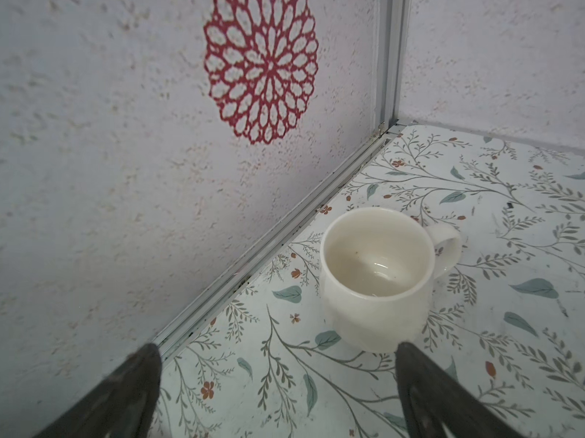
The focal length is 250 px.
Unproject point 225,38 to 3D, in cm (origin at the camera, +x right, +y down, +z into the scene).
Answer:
(-6.5, -16.3, 23.3)

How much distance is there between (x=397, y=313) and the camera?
16.9cm

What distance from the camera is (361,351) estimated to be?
221 millimetres

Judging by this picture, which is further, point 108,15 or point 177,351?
point 177,351

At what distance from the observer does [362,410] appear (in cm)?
8.3

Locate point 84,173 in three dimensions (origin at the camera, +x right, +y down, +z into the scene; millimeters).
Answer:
(-173, -36, 196)

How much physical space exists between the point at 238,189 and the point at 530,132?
41.6 centimetres

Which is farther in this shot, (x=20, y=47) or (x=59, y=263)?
(x=59, y=263)

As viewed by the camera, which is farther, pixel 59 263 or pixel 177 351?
pixel 177 351

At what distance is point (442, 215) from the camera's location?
0.976ft

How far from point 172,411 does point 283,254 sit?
0.583 feet

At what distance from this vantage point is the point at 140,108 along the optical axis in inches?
8.12

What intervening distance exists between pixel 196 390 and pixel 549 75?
521 millimetres

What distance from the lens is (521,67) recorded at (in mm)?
328

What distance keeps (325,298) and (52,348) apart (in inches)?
10.55

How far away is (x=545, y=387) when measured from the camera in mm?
185

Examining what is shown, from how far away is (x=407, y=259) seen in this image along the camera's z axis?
217 mm

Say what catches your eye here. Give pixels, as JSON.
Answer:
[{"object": "cup", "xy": [375, 280]}]
